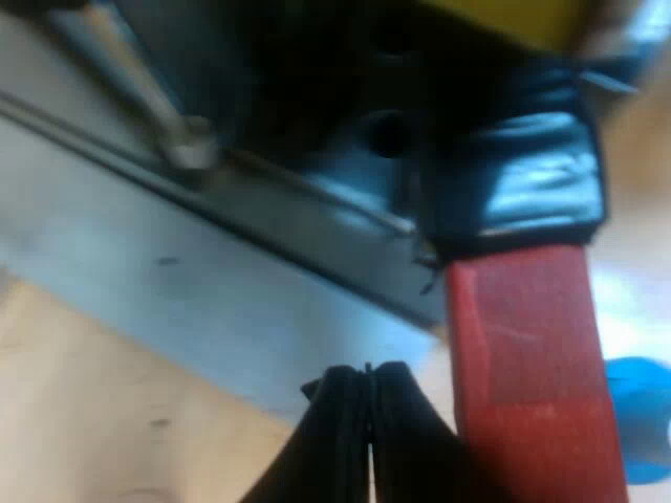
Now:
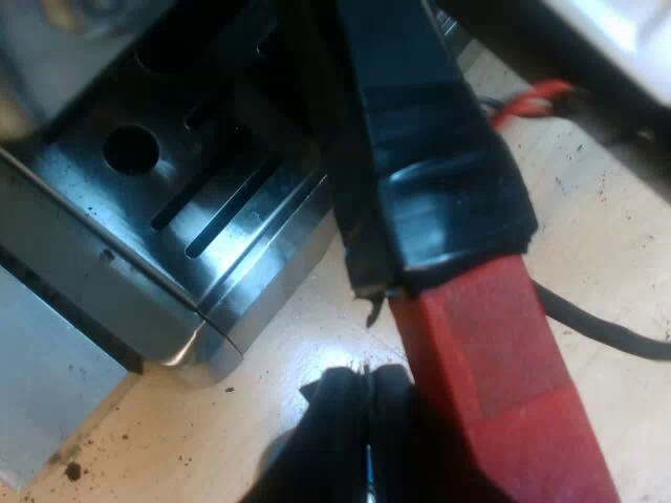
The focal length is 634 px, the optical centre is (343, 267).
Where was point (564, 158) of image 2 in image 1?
out of view
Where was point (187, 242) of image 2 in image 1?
hidden
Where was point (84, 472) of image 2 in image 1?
hidden
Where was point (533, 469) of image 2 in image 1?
moved
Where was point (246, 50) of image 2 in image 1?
out of view
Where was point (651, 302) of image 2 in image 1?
out of view
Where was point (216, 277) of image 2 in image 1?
hidden
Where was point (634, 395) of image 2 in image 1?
out of view
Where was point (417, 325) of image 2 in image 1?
on the gripper
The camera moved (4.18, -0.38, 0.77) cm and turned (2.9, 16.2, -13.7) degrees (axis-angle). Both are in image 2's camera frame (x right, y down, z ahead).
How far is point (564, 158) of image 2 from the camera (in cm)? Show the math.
Match in image 1: out of view, so can't triangulate
Depth by eye ~ 33.4 cm
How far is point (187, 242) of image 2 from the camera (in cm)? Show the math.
Match in image 1: hidden, so can't triangulate
Depth by eye ~ 22.7 cm
